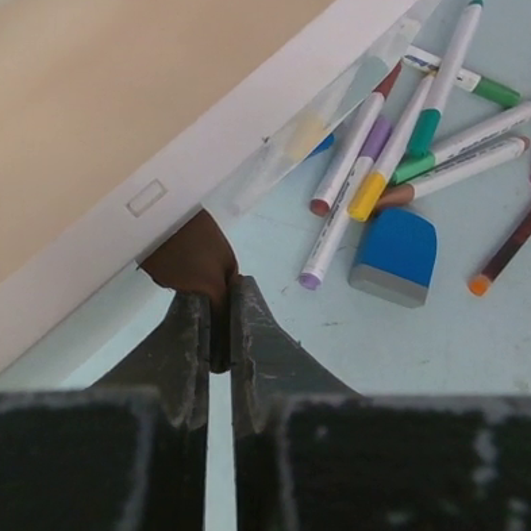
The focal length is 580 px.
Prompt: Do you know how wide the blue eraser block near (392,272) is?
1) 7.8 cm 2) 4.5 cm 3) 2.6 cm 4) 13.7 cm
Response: 2

